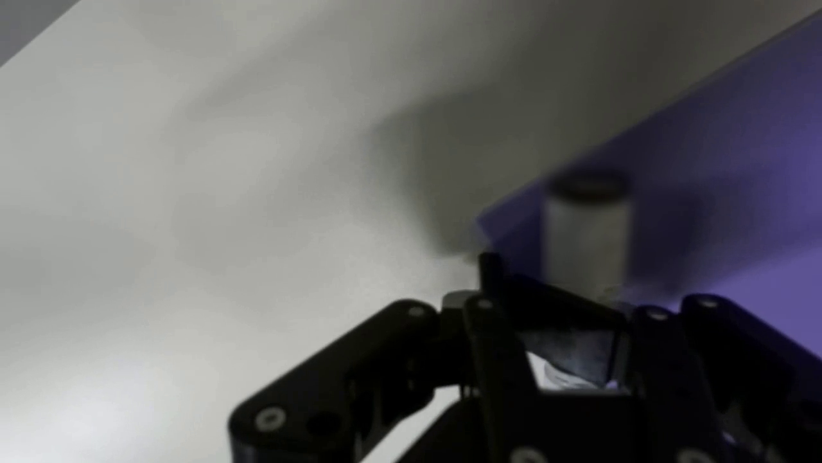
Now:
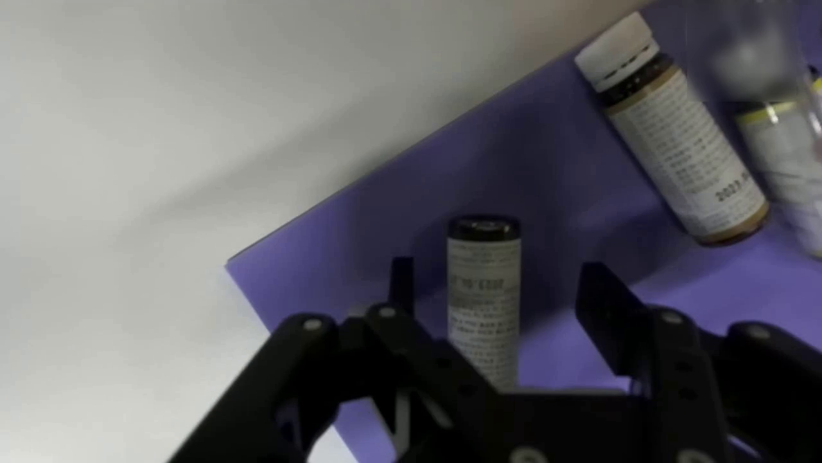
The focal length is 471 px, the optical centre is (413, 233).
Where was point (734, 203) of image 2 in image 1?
out of view
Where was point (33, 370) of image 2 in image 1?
[292, 308]
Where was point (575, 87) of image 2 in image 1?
out of view
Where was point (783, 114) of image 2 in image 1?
out of view
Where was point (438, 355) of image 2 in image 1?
on the gripper
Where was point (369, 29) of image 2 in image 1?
out of view
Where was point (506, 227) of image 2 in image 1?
moved
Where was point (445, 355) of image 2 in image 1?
on the gripper
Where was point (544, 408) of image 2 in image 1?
on the gripper
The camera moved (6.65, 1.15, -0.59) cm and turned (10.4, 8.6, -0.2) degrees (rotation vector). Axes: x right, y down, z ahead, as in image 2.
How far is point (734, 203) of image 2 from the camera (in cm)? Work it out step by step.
Same point in image 1: out of view, so can't triangulate
Estimated depth ≈ 14.5 cm
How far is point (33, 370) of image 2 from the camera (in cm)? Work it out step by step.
Same point in image 1: (292, 308)
Lens distortion: small
With the camera's turn undone = (292, 308) rotated by (-10.4, -8.6, 0.2) degrees = (204, 406)
Parallax in x = 204 - 33 = 171 px
Pixels from centre = 204 - 413 = -209 px
Depth = (focal length × move right - pixels from centre × move ahead) / parallax = (471 × 6.65 - (-209) × (-0.59)) / 171 = (3132.15 - 123.31) / 171 = 3008.84 / 171 = 17.6 cm
